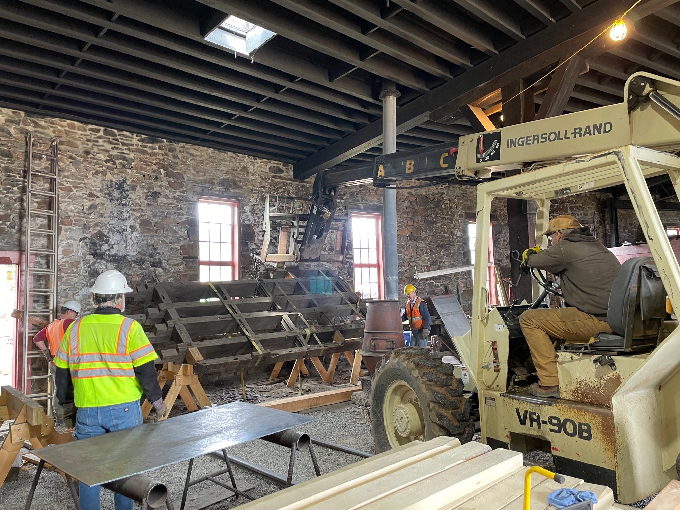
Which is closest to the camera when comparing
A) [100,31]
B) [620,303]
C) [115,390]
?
[620,303]

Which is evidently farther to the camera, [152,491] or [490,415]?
[490,415]

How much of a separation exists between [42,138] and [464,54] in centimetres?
668

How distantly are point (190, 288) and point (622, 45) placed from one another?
6975 millimetres

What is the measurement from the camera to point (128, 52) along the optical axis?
6074mm

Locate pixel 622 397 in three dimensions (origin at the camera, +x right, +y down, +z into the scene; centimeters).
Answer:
(153, 77, 264)

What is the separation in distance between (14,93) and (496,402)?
25.7 ft

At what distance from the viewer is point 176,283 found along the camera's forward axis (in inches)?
308

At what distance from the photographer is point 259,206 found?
1015 centimetres

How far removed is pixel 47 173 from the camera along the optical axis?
7809mm

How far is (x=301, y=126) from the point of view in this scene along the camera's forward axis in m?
9.01

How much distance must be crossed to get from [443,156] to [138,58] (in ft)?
14.2

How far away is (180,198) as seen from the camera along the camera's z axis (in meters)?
9.17

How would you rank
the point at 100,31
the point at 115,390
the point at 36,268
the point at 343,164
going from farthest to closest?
the point at 343,164 → the point at 36,268 → the point at 100,31 → the point at 115,390

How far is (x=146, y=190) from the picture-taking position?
8.80 metres

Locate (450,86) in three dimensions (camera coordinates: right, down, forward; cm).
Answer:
(162, -247, 714)

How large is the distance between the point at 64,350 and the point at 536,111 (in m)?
8.68

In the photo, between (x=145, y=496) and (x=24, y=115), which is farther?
(x=24, y=115)

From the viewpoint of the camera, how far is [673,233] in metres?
14.9

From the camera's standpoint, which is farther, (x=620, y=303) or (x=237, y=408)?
(x=237, y=408)

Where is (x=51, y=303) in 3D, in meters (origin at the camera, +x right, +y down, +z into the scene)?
(-4.46, 0.75, 7.53)

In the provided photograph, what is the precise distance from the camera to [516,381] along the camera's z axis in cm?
363

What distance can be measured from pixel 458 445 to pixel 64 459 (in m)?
2.14
